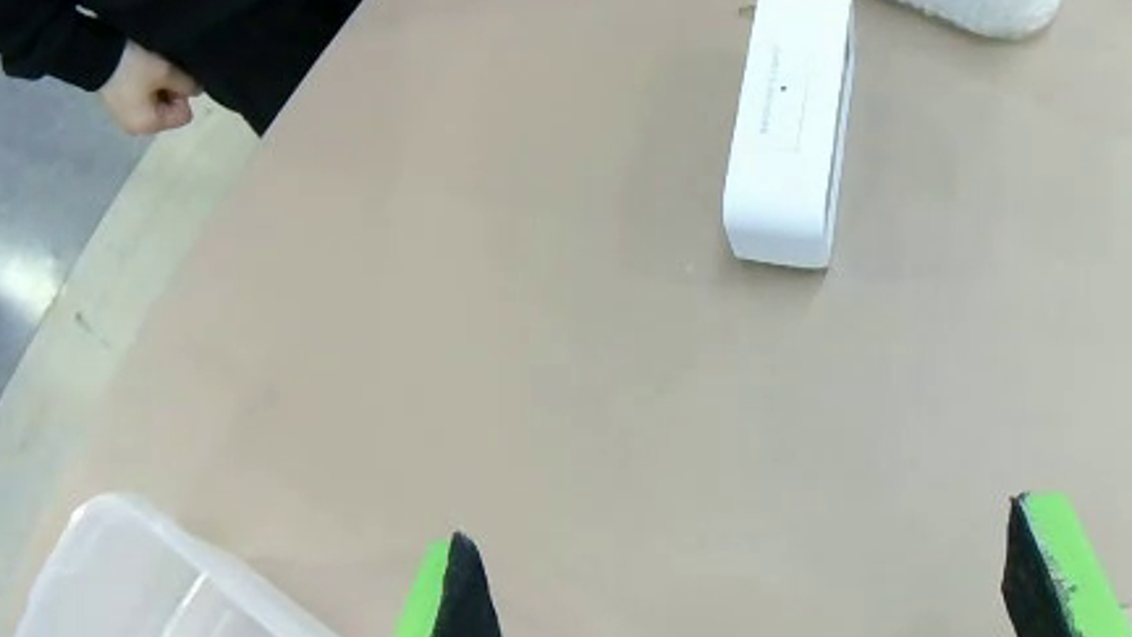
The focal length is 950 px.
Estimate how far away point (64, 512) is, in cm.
49.1
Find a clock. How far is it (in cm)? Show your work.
Position in the image: (790, 127)
Opposite edges: (735, 121), (844, 132)
Size in the image = sqrt((844 - 735)^2 + (132 - 121)^2) = 110 px
True size: about 5.2 cm
Depth = focal length * true size / size in the image = 950 * 5.2 / 110 = 44.9 cm
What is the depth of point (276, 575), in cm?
46.6
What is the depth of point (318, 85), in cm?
56.9
